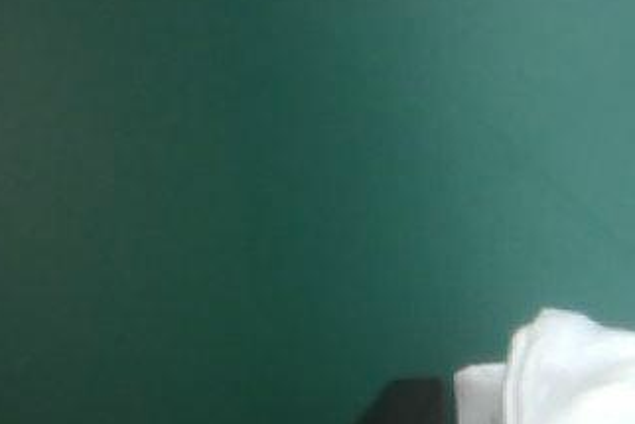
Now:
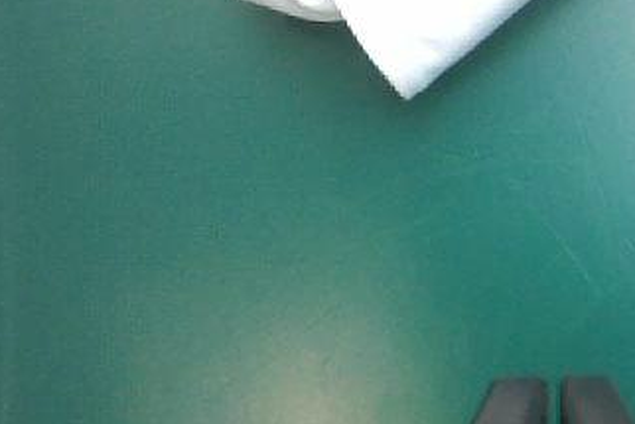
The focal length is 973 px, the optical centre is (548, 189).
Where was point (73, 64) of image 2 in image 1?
out of view
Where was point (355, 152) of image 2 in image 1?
out of view
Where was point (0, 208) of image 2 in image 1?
out of view
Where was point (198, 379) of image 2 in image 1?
out of view
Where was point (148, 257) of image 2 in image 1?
out of view
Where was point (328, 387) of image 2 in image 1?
out of view
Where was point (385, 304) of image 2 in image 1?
out of view
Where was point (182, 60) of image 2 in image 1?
out of view
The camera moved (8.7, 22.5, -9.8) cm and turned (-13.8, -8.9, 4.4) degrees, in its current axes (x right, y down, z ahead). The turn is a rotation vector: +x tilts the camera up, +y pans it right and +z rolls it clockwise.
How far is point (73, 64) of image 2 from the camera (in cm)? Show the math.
Match in image 1: out of view, so can't triangulate
Depth ≈ 30.7 cm
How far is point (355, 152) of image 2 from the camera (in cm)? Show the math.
Match in image 1: out of view, so can't triangulate
Depth ≈ 29.3 cm
